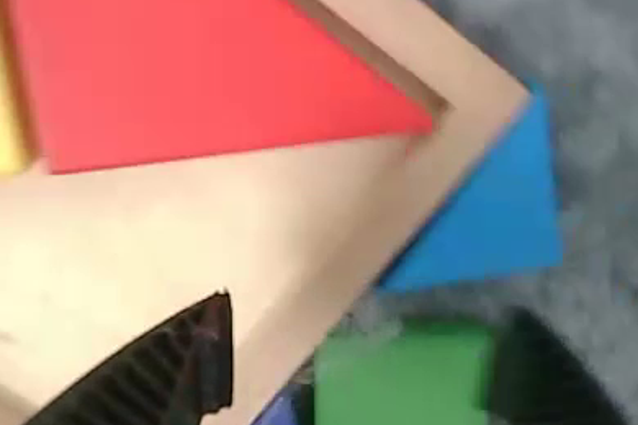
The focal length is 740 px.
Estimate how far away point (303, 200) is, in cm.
13.9
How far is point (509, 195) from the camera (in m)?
0.132
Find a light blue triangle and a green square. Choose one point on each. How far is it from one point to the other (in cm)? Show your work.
Light blue triangle: at (488, 210), depth ≈ 13.3 cm
Green square: at (398, 406), depth ≈ 14.9 cm
Gap in the image plane ≈ 4.2 cm
Depth gap = 14.9 - 13.3 = 1.6 cm
Total distance = sqrt(gap in the image plane^2 + depth gap^2) = sqrt(4.2^2 + 1.6^2) = 4.5 cm
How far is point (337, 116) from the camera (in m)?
0.127
